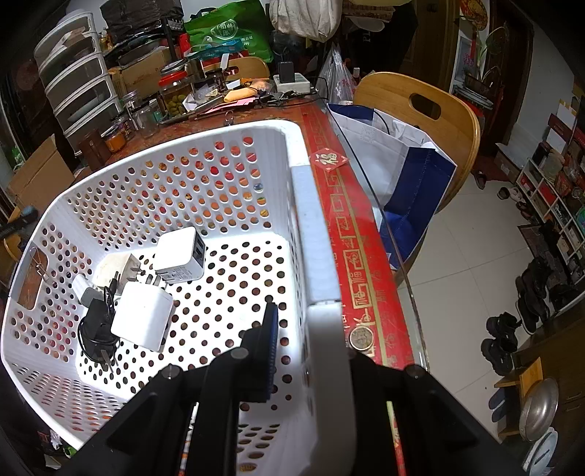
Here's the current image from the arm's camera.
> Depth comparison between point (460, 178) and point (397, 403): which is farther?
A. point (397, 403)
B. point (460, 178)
B
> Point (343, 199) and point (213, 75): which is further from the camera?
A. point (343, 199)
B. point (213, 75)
B
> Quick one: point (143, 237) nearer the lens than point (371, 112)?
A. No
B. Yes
B
